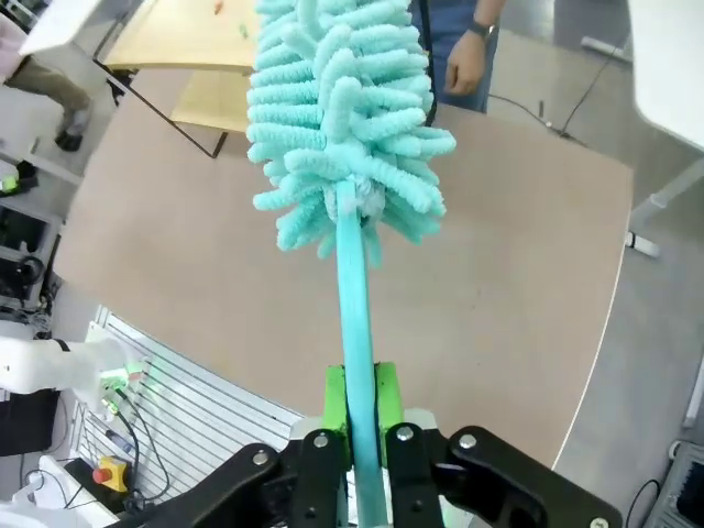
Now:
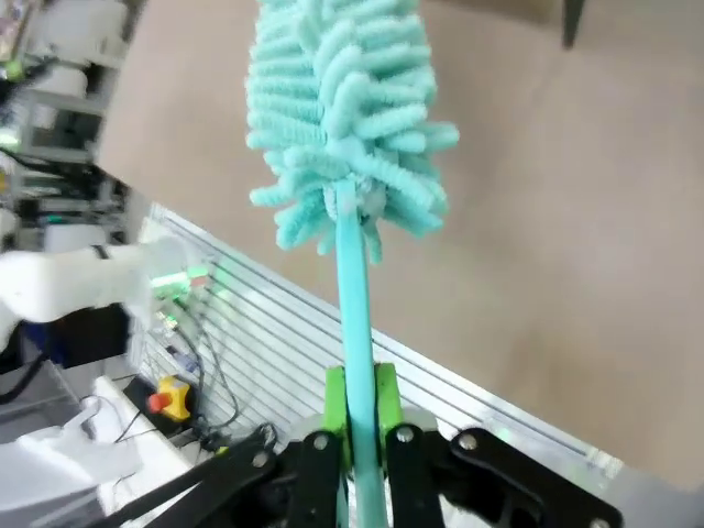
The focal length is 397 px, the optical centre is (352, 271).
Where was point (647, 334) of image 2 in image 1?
[462, 392]
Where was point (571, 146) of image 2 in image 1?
[399, 276]
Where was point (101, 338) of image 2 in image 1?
[27, 433]
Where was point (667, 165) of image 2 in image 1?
[467, 280]
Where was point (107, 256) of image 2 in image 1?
[68, 349]
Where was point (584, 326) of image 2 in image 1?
[415, 390]
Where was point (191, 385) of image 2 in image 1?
[128, 463]
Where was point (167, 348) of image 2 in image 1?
[106, 432]
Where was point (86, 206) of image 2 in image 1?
[17, 304]
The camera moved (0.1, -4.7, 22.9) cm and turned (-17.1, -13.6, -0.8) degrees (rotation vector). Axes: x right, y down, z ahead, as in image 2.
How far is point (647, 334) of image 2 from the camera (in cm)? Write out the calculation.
In image 1: (462, 392)
Lens distortion: too large to triangulate
Depth by eye ≈ 32.7 cm
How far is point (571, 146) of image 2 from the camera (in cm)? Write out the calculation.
In image 1: (399, 276)
Lens distortion: too large to triangulate
Depth by eye ≈ 34.8 cm
